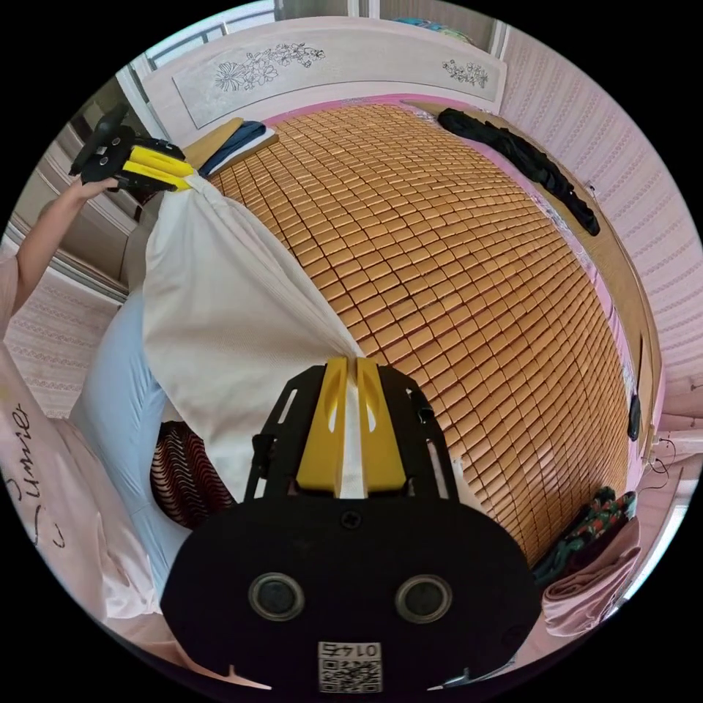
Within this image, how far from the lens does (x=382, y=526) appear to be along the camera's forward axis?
4.3 cm

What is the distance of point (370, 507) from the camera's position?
47mm
